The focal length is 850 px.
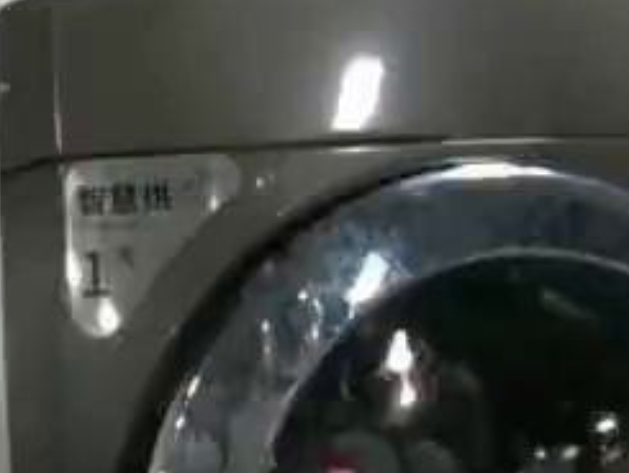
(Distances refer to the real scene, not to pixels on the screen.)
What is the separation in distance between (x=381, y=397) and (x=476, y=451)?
0.079m

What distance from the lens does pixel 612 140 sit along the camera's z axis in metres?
0.689

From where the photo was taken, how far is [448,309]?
2.013 ft

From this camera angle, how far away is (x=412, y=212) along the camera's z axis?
584 millimetres

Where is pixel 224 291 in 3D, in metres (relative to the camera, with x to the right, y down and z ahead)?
(-0.059, 0.036, 0.549)

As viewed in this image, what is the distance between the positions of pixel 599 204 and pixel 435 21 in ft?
0.570

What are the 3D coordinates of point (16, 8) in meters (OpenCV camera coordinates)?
(-0.212, -0.164, 0.588)

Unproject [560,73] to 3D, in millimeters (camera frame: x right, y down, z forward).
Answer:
(175, -119, 689)

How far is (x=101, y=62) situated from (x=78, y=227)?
0.118m

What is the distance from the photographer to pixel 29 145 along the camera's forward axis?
56.3 cm

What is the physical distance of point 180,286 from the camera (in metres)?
0.549

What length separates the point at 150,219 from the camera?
0.555m

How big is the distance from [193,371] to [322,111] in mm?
204

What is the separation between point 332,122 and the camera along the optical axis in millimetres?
607

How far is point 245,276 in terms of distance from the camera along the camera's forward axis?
554 mm

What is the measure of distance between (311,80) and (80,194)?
18.1cm

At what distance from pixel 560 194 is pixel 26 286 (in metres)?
0.364

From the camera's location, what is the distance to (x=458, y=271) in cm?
59.5
